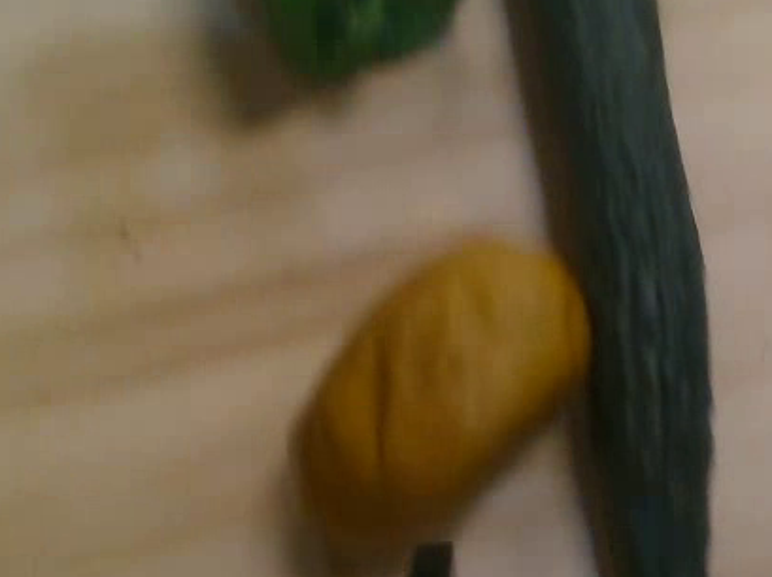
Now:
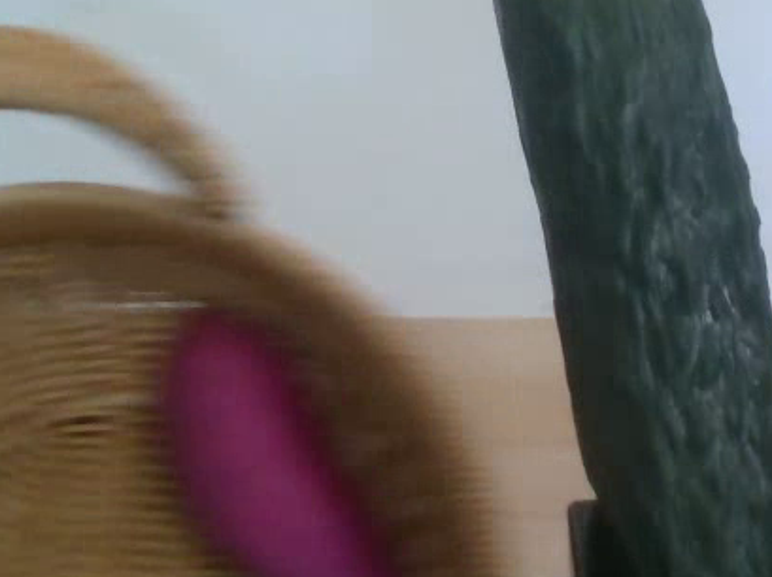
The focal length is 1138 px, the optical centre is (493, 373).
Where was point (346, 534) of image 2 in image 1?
out of view
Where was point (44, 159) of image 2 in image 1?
out of view
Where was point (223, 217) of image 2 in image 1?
out of view
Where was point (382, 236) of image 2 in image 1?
out of view
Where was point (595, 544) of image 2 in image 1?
moved
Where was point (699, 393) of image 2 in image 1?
moved
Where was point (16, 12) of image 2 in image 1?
out of view
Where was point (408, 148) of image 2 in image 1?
out of view
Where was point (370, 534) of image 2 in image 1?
out of view
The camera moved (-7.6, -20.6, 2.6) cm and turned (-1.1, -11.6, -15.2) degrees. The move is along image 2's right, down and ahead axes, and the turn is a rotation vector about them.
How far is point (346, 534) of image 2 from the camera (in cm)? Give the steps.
Same point in image 1: out of view, so can't triangulate
Depth by eye ≈ 32.7 cm
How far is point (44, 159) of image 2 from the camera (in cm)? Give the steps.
Same point in image 1: out of view, so can't triangulate
Depth by eye ≈ 42.3 cm
